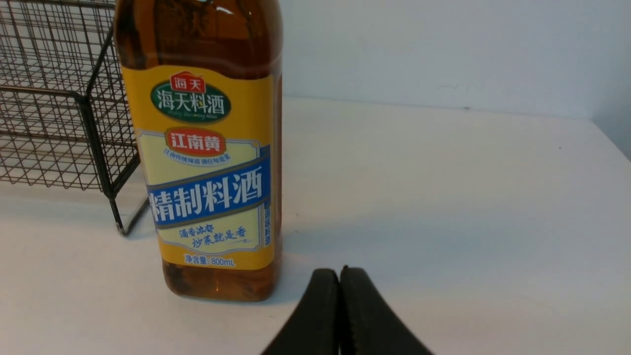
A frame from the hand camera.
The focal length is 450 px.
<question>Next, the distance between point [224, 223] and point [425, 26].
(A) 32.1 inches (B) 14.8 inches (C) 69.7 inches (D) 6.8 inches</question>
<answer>(B) 14.8 inches</answer>
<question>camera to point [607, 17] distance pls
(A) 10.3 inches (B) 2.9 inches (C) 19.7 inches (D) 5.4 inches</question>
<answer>(C) 19.7 inches</answer>
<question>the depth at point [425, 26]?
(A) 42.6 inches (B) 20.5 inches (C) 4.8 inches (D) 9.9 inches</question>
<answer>(B) 20.5 inches</answer>
